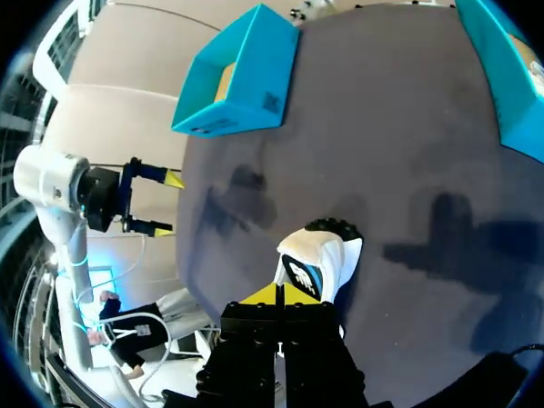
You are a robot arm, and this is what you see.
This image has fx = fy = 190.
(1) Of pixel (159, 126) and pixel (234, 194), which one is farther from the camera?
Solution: Pixel (159, 126)
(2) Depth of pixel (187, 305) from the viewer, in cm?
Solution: 142.0 cm
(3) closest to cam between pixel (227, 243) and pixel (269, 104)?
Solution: Pixel (269, 104)
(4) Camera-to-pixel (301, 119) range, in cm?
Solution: 34.4 cm
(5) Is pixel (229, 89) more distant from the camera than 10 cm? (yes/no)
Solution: Yes
